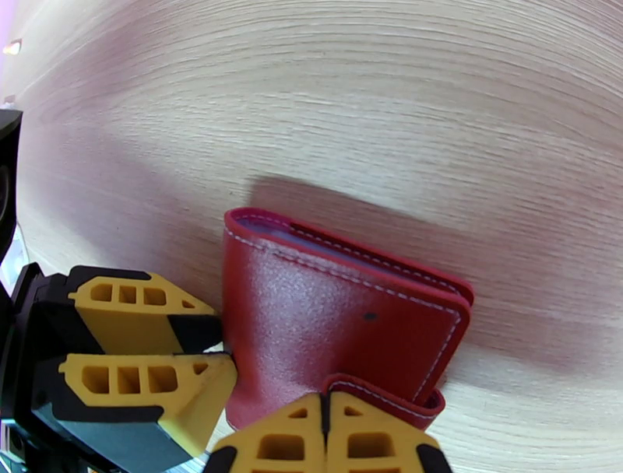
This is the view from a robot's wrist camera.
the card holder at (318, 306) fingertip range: 3.4 centimeters
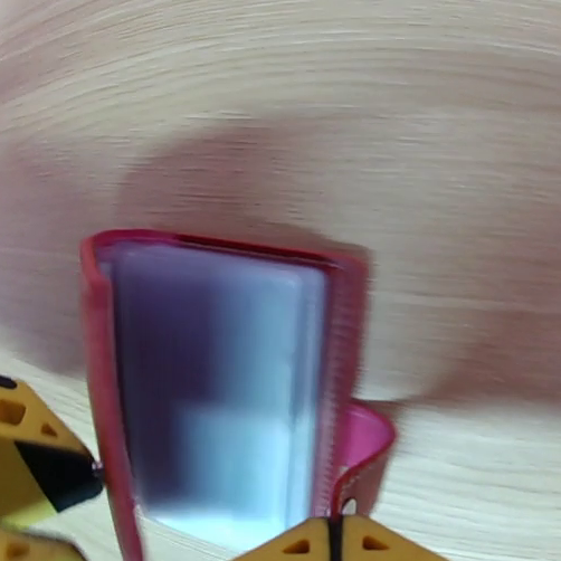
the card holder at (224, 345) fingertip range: 6.2 centimeters
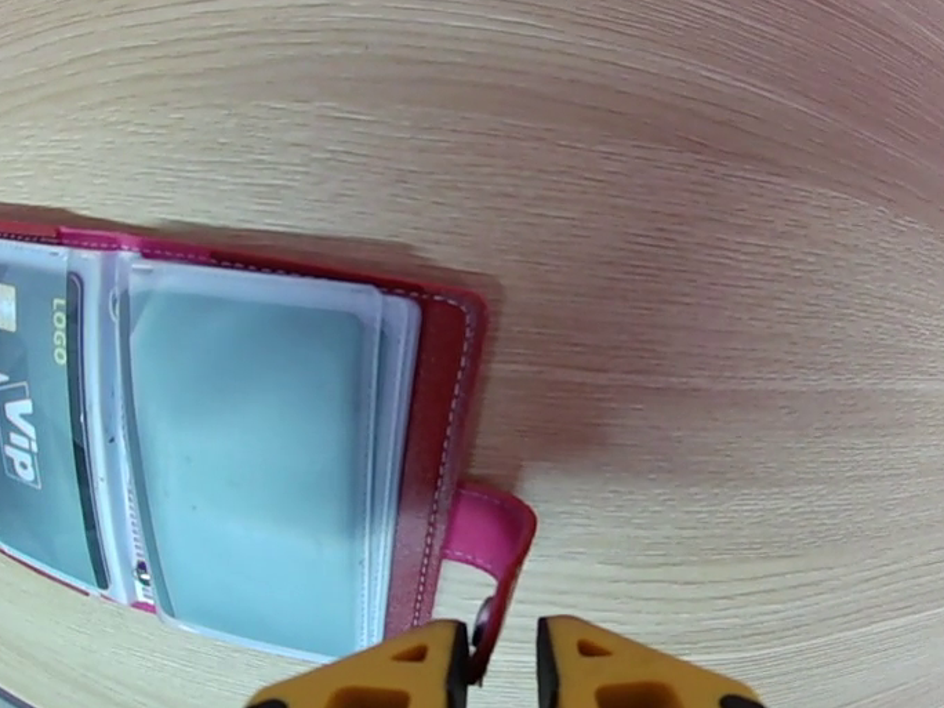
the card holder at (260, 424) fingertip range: 6.1 centimeters
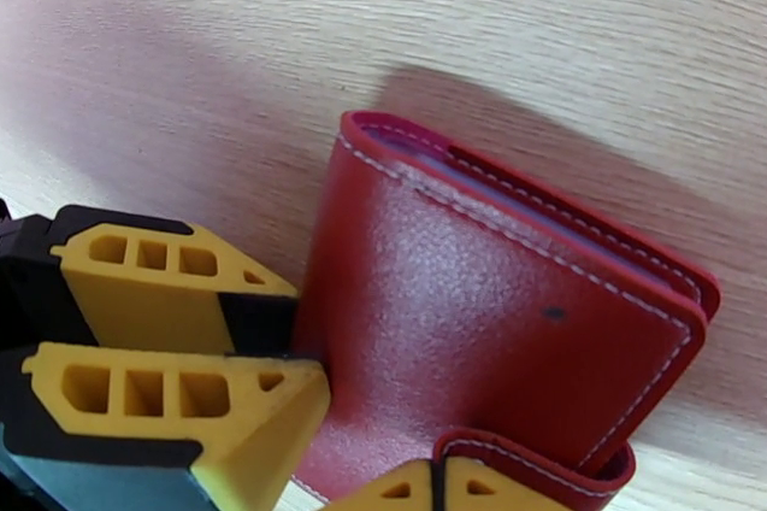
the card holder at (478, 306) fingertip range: 3.8 centimeters
